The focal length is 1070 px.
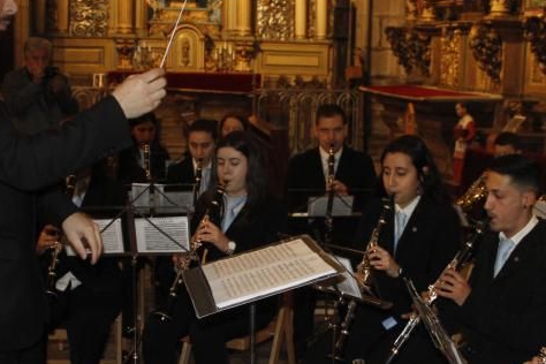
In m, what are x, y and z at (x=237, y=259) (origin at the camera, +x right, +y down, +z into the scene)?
(-0.11, 0.25, 3.39)

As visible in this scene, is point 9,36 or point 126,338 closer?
point 126,338

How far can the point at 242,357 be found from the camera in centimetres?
629

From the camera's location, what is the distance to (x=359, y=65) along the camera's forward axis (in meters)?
14.4

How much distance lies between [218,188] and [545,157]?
4289 mm

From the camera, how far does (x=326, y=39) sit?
49.4 ft

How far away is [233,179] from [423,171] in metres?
0.93

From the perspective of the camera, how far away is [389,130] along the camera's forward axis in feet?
45.3

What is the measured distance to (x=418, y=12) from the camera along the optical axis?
13.3 m

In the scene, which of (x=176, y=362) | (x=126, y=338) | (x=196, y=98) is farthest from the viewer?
(x=196, y=98)

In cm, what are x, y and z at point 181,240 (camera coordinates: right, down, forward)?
(-40, 26, 470)

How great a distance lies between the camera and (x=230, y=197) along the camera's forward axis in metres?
5.31

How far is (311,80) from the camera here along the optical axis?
14.9 m

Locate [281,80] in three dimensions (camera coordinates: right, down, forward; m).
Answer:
(0.12, -1.38, 14.55)

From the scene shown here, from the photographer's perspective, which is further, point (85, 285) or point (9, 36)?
point (9, 36)

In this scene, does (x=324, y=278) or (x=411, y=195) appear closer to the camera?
(x=324, y=278)

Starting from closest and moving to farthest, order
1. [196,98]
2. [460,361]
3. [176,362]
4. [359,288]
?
[460,361] → [359,288] → [176,362] → [196,98]

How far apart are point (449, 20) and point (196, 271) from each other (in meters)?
9.49

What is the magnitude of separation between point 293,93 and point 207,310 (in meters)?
11.2

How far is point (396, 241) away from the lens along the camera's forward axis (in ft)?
16.2

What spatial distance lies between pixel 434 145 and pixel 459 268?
619 centimetres

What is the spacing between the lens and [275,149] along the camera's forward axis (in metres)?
9.11

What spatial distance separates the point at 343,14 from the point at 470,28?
363cm
